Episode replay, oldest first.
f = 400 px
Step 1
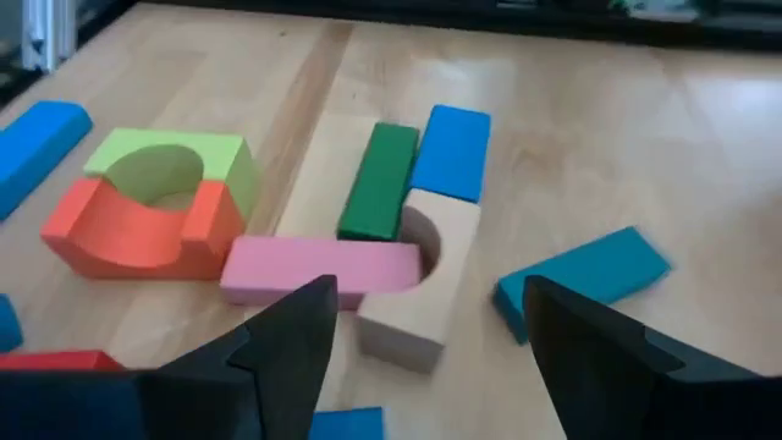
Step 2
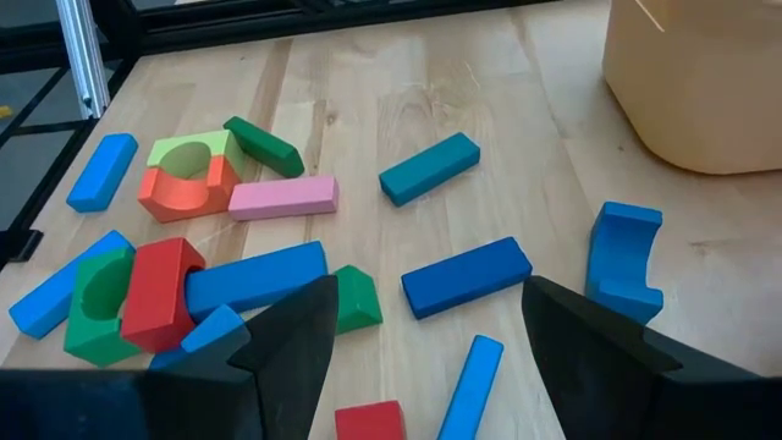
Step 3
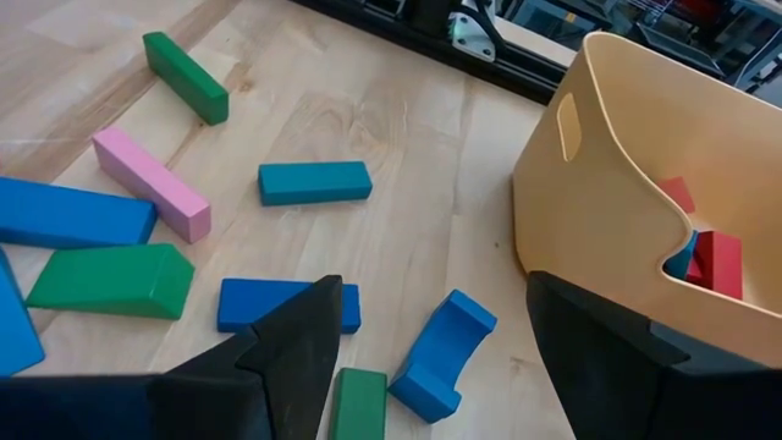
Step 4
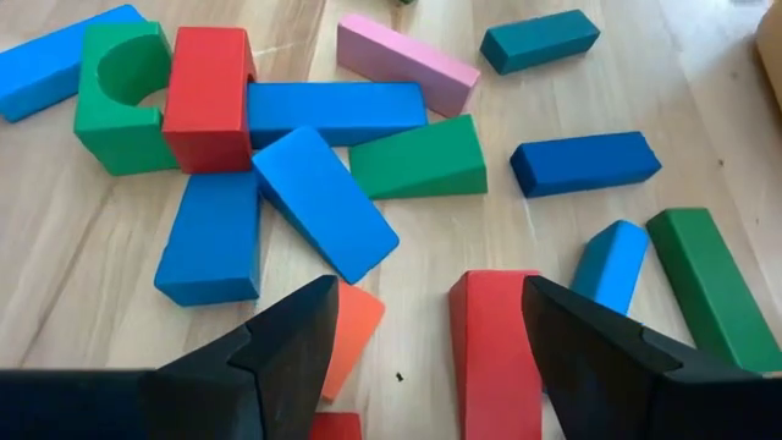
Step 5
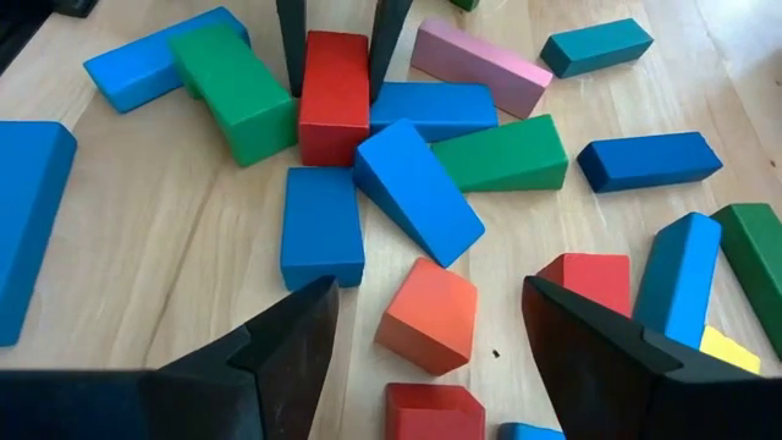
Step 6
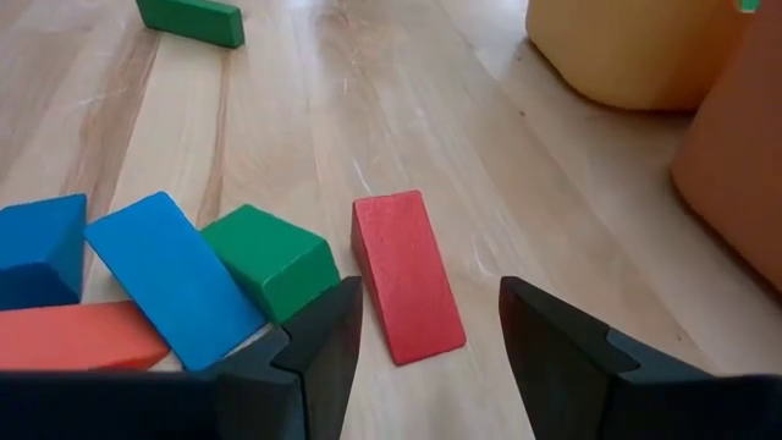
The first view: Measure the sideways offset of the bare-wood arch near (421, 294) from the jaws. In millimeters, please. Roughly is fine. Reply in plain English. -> 2 mm left to line up with the bare-wood arch near (421, 294).
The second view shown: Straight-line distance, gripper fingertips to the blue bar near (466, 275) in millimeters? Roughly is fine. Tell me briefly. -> 121 mm.
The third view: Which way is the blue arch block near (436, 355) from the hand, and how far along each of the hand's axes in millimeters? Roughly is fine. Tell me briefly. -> About 13 mm right, 88 mm down and 80 mm forward.
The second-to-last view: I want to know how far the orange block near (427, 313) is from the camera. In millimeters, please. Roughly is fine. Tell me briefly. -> I'd estimate 130 mm.
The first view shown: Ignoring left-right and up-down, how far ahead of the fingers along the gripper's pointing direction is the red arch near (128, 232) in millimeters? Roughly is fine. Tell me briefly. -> 52 mm along the approach axis.
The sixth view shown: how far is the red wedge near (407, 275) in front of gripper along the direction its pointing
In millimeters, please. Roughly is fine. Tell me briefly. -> Looks like 40 mm.
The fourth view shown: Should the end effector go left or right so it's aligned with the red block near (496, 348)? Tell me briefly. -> The red block near (496, 348)? right.
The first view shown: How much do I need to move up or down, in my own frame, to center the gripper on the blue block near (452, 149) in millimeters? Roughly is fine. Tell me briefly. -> Looks like 22 mm up.
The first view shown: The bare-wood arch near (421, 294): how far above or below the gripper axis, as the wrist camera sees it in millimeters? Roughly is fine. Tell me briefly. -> Estimate: 13 mm down.
